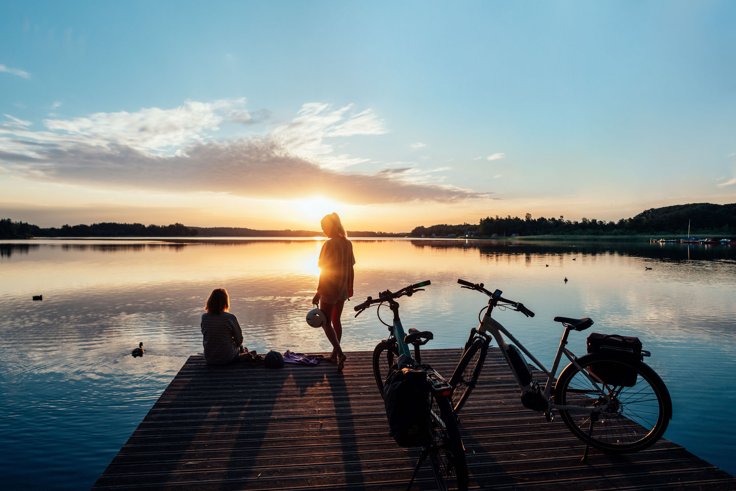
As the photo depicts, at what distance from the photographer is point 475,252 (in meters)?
58.5

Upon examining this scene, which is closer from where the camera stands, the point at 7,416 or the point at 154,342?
the point at 7,416

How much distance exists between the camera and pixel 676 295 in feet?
60.7

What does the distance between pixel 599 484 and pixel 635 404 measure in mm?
4156

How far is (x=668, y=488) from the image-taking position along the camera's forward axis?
10.5 feet

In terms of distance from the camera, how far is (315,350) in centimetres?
1040

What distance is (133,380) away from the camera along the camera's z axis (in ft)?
26.2

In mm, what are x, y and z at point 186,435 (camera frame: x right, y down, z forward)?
(-1887, 1977, 4117)

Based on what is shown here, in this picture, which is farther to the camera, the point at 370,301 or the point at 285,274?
the point at 285,274

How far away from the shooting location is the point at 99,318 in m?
13.6

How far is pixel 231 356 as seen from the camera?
21.5 ft

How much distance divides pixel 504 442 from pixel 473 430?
0.37 meters

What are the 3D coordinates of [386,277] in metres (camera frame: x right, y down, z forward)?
(1.18, 2.06, 25.14)

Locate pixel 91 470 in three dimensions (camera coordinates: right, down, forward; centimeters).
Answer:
(-345, 281, 493)

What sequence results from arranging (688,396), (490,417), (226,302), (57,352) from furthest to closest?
(57,352) > (688,396) > (226,302) > (490,417)

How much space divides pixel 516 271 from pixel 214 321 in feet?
91.7

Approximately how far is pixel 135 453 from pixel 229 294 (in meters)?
15.9

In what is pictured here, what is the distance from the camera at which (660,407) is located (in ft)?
11.5

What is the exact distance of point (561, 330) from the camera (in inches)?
488

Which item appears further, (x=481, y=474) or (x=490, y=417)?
(x=490, y=417)

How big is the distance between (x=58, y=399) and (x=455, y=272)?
83.8 feet

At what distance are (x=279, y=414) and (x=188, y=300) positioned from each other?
1438cm

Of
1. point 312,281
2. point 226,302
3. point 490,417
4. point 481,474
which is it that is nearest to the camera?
point 481,474
